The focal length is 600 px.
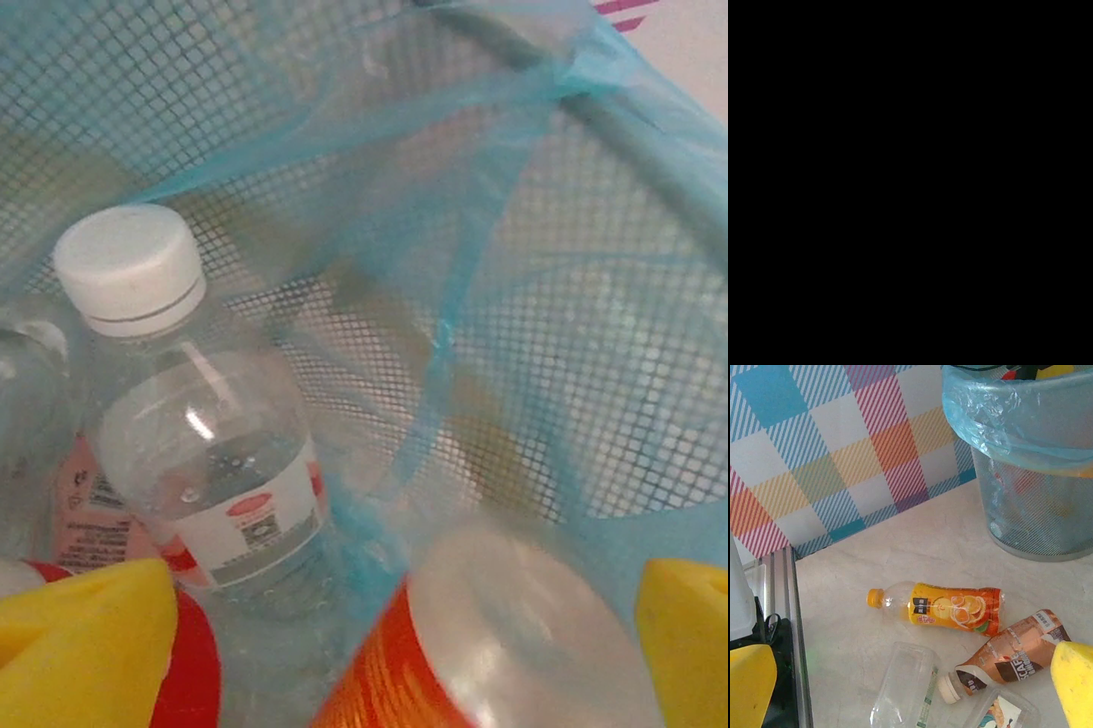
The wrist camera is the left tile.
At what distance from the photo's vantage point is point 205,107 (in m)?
0.12

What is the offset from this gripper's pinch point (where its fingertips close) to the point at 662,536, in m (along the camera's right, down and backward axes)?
(0.059, 0.003, -0.034)

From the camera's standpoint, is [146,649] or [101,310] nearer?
[146,649]

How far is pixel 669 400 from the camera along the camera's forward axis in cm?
11.8

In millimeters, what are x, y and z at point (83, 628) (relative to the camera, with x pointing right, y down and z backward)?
(-33, 31, -71)

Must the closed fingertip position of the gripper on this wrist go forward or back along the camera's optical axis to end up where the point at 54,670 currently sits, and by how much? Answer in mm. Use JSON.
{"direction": "back", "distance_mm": 28}

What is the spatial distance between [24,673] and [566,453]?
11.7cm

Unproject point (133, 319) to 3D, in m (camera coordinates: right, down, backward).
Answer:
(-0.054, -0.011, -0.144)

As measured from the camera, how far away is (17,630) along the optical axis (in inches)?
2.83

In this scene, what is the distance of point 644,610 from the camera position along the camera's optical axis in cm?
8.9

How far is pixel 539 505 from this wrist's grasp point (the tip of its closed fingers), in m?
0.07

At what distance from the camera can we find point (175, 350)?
15.4cm

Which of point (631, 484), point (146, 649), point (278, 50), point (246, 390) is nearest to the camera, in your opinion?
point (146, 649)

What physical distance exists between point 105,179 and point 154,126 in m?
0.02

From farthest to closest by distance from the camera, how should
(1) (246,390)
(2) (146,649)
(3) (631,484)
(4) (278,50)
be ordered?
(1) (246,390), (3) (631,484), (4) (278,50), (2) (146,649)

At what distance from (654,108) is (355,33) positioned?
5.3cm

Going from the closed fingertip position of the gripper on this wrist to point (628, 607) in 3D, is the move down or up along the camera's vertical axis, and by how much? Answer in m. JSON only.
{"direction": "down", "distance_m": 0.021}

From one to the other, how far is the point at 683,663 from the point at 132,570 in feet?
0.25

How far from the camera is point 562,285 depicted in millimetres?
122

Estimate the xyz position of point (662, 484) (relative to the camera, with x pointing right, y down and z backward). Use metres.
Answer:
(0.064, 0.026, -0.124)

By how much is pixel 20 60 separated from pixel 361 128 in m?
0.06

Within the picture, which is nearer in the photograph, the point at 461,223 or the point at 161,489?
the point at 461,223

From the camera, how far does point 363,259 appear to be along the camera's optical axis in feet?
0.47

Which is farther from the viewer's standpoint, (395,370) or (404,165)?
(395,370)

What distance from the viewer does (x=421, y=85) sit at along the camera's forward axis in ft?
0.35

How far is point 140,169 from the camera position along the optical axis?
0.13 m
